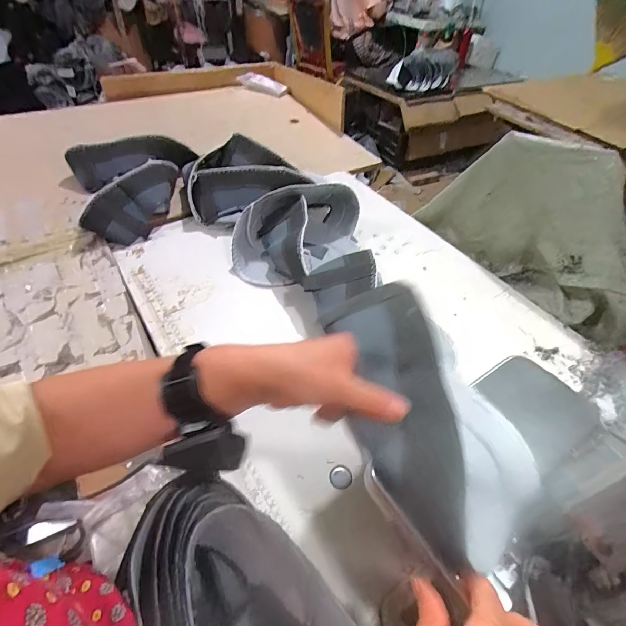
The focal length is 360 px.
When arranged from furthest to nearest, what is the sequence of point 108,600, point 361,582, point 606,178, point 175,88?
1. point 175,88
2. point 606,178
3. point 361,582
4. point 108,600

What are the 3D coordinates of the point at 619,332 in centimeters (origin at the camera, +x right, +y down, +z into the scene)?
(46.1, 2.9, 53.3)

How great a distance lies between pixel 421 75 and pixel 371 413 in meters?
2.290

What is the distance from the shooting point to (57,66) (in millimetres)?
1773

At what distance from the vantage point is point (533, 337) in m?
0.524

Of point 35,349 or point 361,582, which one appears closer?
point 361,582

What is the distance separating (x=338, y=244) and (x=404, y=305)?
329 mm

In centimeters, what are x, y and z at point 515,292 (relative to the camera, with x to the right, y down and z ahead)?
(33.4, -3.4, 59.0)

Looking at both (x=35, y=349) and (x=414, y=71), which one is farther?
(x=414, y=71)

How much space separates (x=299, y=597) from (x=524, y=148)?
25.28 inches

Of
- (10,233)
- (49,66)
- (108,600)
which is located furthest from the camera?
(49,66)

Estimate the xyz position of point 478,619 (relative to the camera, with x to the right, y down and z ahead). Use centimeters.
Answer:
(9.4, 17.4, 19.9)

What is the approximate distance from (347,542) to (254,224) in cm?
48.7

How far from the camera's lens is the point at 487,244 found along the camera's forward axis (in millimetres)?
643

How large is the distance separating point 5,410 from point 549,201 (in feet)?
2.309

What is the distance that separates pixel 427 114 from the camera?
207.6 centimetres

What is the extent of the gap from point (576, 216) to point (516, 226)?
0.099 metres

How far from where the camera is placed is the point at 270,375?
281 millimetres

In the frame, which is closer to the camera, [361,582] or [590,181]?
[361,582]

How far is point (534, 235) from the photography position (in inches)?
23.02

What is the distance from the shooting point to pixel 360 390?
0.282m

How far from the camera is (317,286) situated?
496mm

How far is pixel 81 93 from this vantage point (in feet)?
5.888
